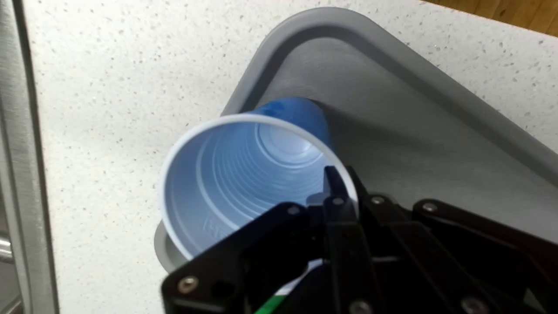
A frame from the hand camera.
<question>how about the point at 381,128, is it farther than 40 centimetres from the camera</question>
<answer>No</answer>
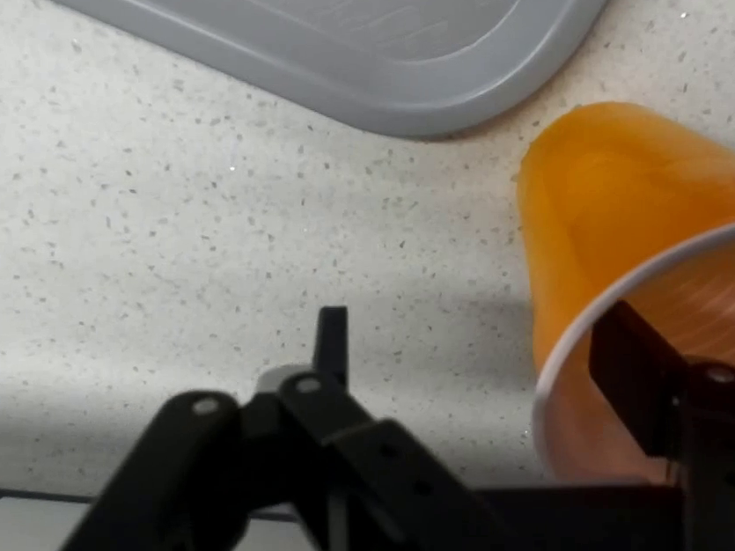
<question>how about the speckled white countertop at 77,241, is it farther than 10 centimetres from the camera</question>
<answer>Yes</answer>
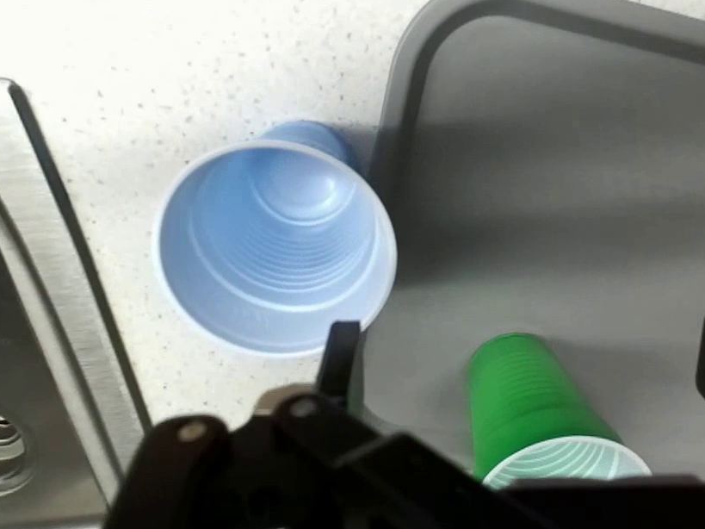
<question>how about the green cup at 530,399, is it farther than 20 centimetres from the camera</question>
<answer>Yes</answer>
